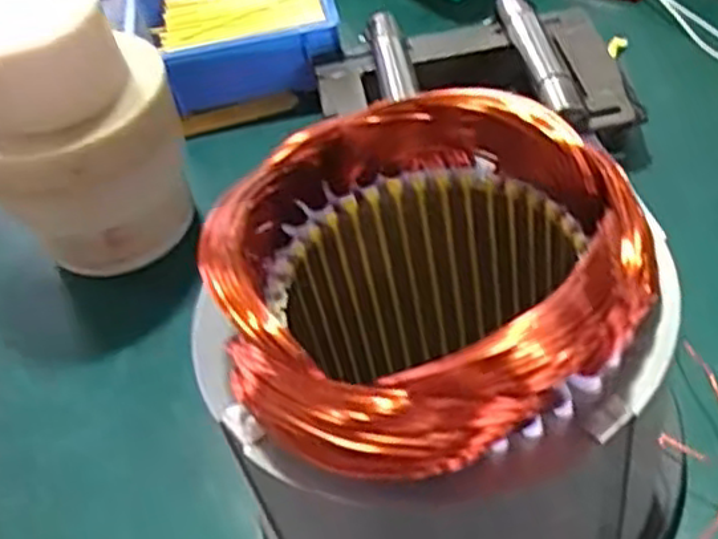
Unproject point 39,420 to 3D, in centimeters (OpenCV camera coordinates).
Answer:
(-16.4, 7.8, 46.5)

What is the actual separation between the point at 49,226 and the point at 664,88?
0.404 meters

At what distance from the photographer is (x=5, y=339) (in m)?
0.512

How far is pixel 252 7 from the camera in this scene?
636mm

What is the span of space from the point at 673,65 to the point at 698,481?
0.329 m

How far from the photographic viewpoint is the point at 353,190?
318 mm

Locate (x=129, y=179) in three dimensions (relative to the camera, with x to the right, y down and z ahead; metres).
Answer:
(-0.119, -0.048, 0.463)

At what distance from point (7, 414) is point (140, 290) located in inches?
3.86

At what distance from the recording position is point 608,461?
0.238m

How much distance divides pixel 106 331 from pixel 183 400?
74 millimetres

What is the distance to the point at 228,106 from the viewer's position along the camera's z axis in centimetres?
61.3

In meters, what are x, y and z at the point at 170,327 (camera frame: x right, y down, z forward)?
(-0.103, 0.032, 0.487)

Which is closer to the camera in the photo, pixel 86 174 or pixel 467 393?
pixel 467 393

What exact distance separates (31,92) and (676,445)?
0.368 m

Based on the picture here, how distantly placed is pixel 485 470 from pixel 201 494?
0.217 meters

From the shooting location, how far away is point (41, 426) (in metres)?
0.462

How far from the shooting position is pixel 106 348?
0.493 meters

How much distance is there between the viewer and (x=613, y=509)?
0.860ft

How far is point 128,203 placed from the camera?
0.480 meters
